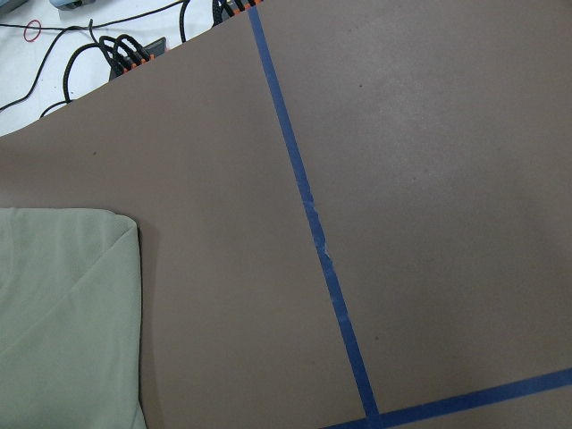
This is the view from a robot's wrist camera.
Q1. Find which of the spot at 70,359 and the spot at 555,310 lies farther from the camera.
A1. The spot at 70,359

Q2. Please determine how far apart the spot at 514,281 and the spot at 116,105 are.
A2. 0.425 m

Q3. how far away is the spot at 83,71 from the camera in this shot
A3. 0.639 m

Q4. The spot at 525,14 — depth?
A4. 0.336 m

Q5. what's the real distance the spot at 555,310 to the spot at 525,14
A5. 0.236 m

